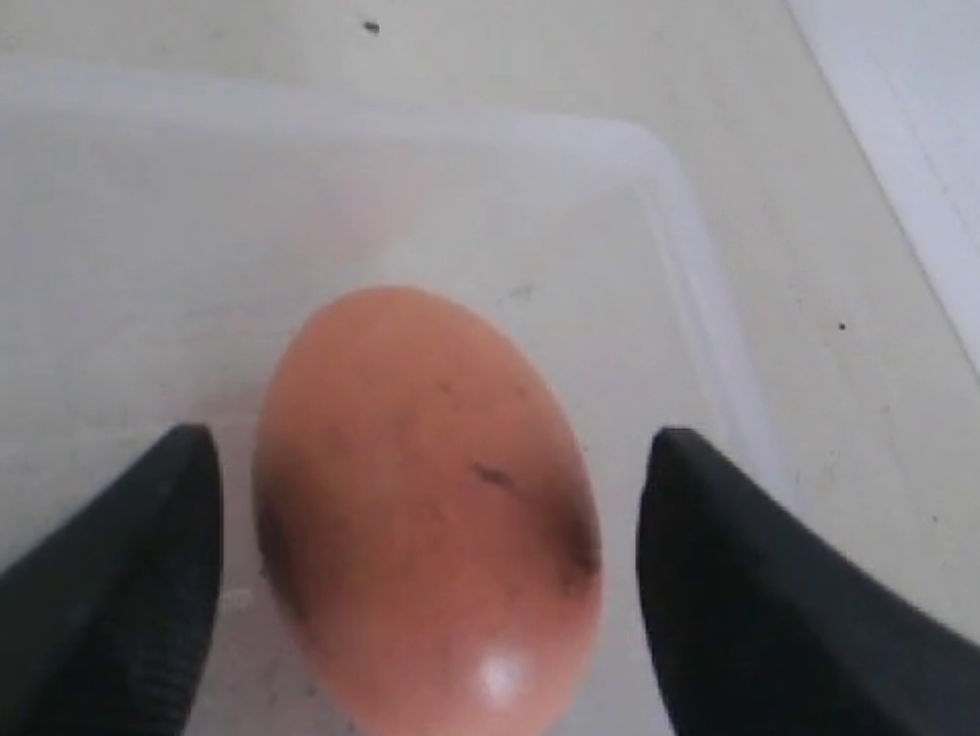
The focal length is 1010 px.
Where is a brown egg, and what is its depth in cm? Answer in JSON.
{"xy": [427, 517], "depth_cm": 10.6}
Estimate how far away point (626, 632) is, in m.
0.18
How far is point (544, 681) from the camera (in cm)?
10.5
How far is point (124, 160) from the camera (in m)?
0.16
